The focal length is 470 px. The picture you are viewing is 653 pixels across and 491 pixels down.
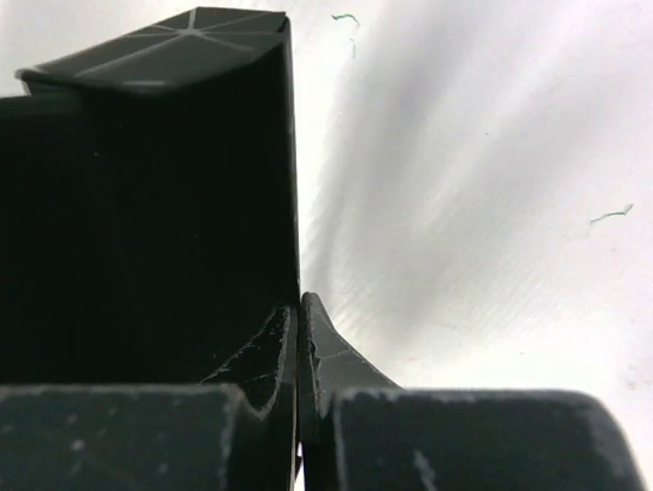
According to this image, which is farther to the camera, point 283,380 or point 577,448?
point 283,380

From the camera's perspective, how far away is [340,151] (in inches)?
7.95

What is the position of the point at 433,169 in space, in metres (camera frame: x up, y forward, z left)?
(0.032, 0.201, -0.045)

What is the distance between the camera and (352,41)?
188 millimetres

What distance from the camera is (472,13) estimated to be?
181 mm

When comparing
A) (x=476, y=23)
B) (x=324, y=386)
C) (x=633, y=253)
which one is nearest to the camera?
(x=324, y=386)

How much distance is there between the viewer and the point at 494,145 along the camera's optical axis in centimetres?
19.6

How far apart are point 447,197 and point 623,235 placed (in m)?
0.075

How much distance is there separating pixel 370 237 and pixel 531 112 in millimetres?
82

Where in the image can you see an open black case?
(137, 187)

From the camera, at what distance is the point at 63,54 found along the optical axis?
200 millimetres

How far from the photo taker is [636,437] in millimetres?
230

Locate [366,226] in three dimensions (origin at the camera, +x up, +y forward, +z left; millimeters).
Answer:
(9, 211, -18)

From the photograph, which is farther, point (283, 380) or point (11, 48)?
point (11, 48)

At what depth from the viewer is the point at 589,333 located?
0.217 metres

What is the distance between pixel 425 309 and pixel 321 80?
112 mm

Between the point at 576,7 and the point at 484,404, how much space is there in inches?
7.60

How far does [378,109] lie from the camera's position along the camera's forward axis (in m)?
0.195
